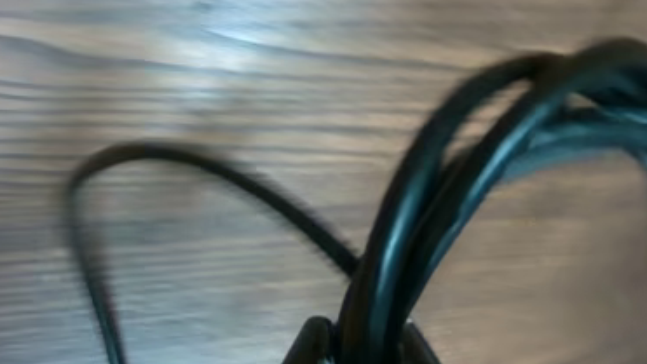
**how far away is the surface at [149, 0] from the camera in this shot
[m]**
0.213 m.

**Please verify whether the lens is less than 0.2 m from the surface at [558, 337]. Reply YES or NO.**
NO.

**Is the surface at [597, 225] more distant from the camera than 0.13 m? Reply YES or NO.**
YES.

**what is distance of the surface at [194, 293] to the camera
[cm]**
23.8 cm.

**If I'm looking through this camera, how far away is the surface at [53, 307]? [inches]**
8.8 in.

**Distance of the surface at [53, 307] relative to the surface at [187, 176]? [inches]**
2.7 in.

